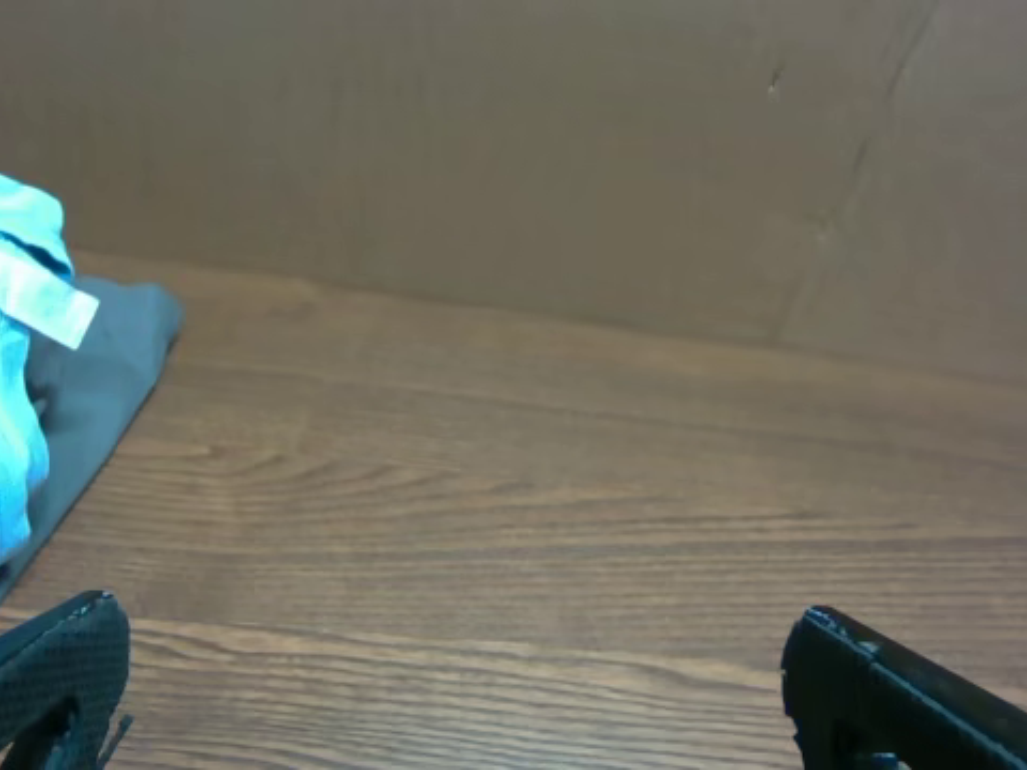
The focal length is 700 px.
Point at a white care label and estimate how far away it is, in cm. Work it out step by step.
Location: (35, 298)
Opposite edges: (23, 321), (50, 272)
Size in the image = √((50 - 23)² + (321 - 272)²) = 56 px
Physical size ≈ 2.5 cm
Depth = focal length × physical size / size in the image = 700 × 2.5 / 56 = 31.2 cm
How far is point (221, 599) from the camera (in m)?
0.299
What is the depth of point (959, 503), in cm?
48.0
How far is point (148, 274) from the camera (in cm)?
56.0
